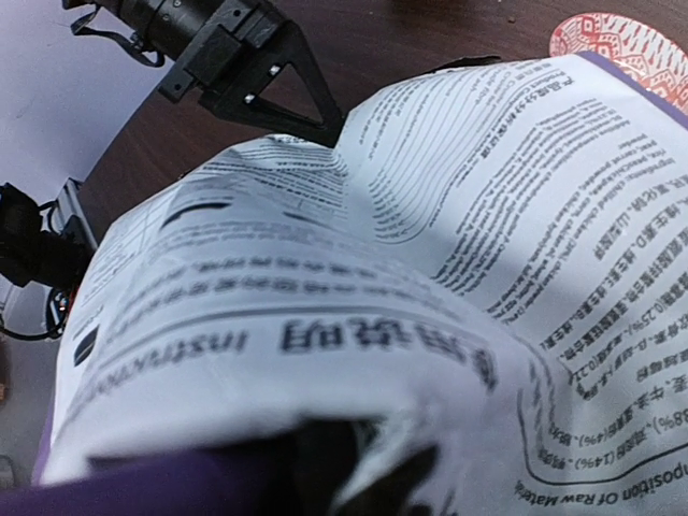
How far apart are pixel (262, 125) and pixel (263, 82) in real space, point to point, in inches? approximately 1.1 inches
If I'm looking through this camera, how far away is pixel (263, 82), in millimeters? approximately 179 millimeters
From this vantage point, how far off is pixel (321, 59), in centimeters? approximately 34.5 centimeters
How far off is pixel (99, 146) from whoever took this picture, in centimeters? approximately 48.2 centimeters
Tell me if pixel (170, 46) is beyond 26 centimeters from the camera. no
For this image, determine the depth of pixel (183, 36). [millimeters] approximately 153 millimeters
